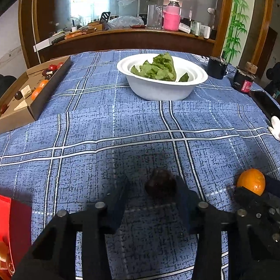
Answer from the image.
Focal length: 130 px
What distance separates the dark wooden sideboard at x=130, y=40 from the camera? In inches, please. Round it. About 21 in.
Depth check: is pixel x=212, y=108 in front of the blue plaid tablecloth at x=100, y=129 from the camera's point of view? Answer yes or no. No.
How far does pixel x=208, y=221 lie from the point of view of this shot? In inches, please. Round it. About 2 in.
What depth does the camera see pixel x=248, y=220 at? In inches, please. Round it. About 2 in.
Of the two, pixel x=151, y=233 and pixel x=134, y=153, which is closest to the camera? Pixel x=151, y=233.
Checking: how far is pixel x=133, y=200 from my camera right now? In inches, please. Round it. About 5 in.
